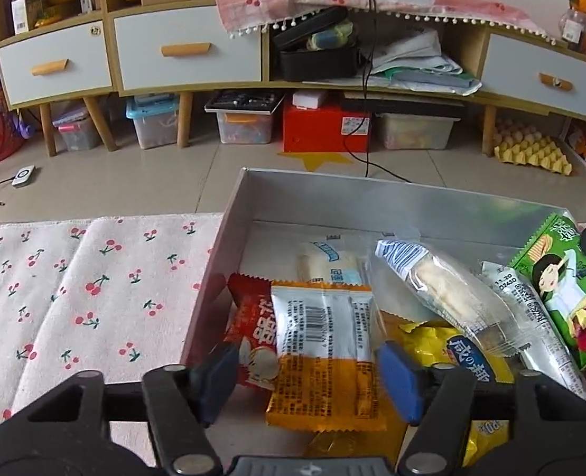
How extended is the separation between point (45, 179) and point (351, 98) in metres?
0.87

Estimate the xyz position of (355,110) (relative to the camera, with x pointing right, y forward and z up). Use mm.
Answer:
(156, 962, 327)

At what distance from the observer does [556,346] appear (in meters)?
0.17

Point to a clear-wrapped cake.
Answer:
[449,294]

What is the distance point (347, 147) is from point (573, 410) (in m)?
1.00

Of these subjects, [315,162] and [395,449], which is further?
[315,162]

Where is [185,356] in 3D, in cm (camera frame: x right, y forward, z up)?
(-4.5, 15.5, -4.9)

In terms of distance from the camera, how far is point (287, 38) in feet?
2.72

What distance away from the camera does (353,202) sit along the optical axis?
0.27m

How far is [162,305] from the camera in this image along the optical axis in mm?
234

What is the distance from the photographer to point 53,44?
0.80 m

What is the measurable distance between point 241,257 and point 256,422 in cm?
11.1

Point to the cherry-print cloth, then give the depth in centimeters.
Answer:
(48, 294), 23.7 centimeters

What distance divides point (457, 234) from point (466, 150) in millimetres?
929

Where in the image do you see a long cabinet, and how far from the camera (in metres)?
(185, 52), 0.843 metres

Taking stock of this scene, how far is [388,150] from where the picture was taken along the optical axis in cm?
105.2

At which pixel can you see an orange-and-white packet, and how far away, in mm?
[322, 347], 167 mm

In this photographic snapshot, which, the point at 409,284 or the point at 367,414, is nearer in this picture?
the point at 367,414

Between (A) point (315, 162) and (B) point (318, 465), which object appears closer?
(B) point (318, 465)

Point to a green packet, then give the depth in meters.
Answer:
(577, 289), 0.182 meters

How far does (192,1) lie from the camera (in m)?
0.77

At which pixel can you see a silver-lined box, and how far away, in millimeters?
(365,199), 270 millimeters

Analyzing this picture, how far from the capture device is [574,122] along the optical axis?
3.766ft
